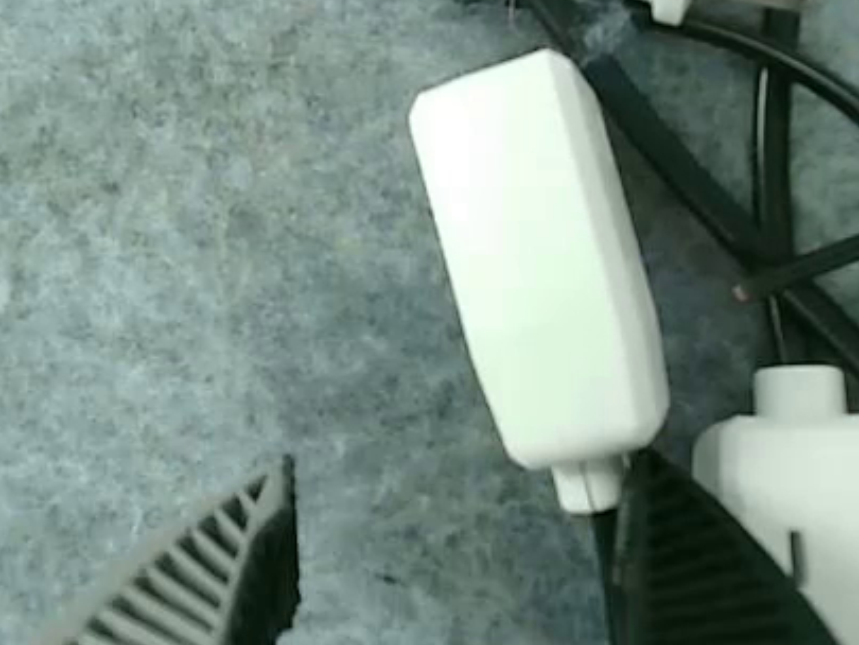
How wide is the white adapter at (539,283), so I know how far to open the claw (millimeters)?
24 mm wide.
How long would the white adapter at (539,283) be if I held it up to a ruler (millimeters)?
About 59 mm.
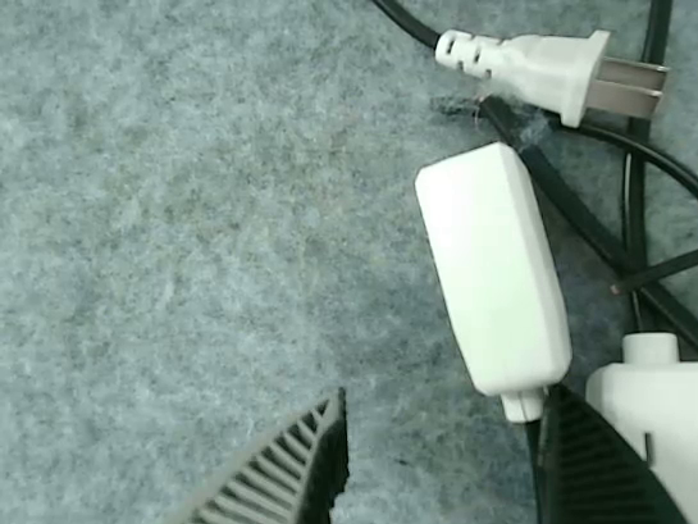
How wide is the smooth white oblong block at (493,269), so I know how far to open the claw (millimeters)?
24 mm wide.
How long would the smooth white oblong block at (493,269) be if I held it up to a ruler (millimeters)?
About 59 mm.
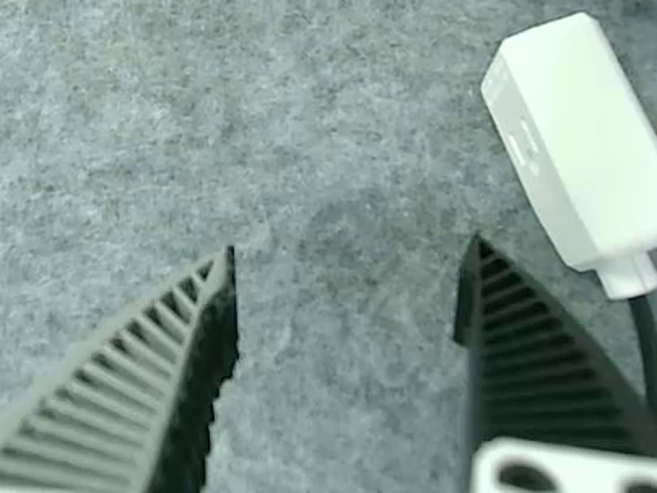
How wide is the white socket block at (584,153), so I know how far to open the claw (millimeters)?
31 mm wide.
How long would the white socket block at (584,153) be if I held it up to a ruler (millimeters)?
About 58 mm.
